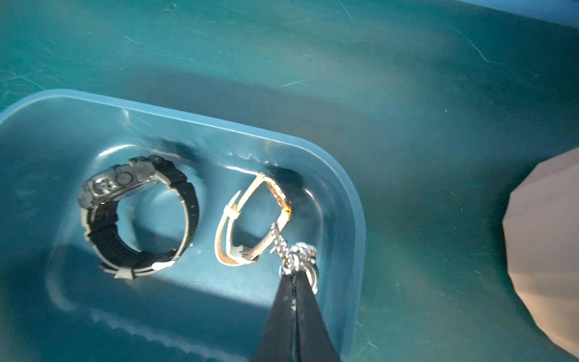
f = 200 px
Query: How far to the side of the end effector does the black round-dial watch seen at (123, 180) lie?
Result: left: 11.0 centimeters
Query: How far does the hand have to reach forward to get level with the black round-dial watch seen at (123, 180)?
Result: approximately 5.5 centimeters
